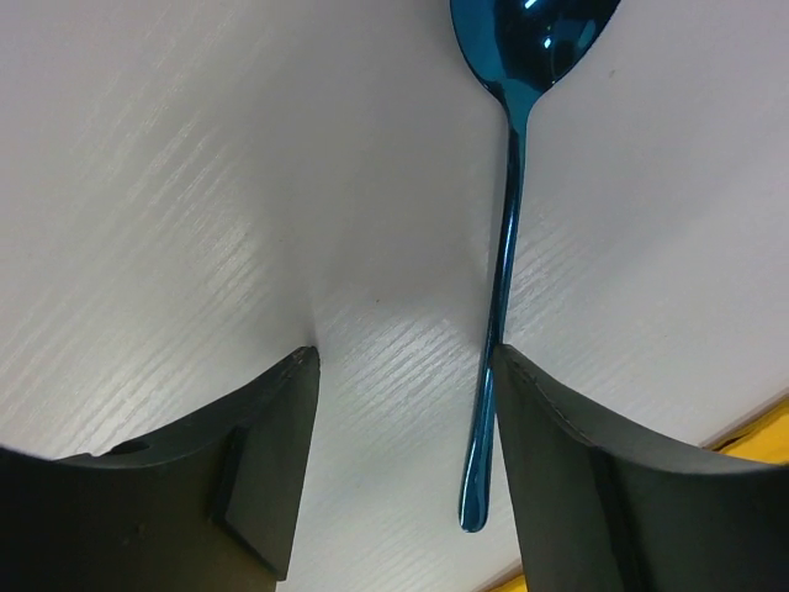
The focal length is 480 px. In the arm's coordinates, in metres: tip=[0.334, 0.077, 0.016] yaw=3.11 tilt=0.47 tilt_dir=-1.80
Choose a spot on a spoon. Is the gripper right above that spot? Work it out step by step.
Spoon: pixel (519, 43)
Where the gripper would land: (402, 353)
Error right in the image ≈ 0.026 m
Error up in the image ≈ 0.086 m
Image right, in the arm's axes = (cos(yaw), sin(yaw)) = (cos(3.11), sin(3.11)) = (-1.000, 0.032)
Image up, in the arm's axes = (-sin(yaw), cos(yaw)) = (-0.032, -1.000)
Move = error right * image right + error up * image up = 0.026 * (-1.000, 0.032) + 0.086 * (-0.032, -1.000) = (-0.029, -0.085) m
New position = tip + move = (0.334, 0.077) + (-0.029, -0.085) = (0.305, -0.008) m
Length of the move = sqrt((-0.029)^2 + (-0.085)^2) = 0.090 m
Lined up (within 0.02 m)? 0.090 >= 0.02, so no
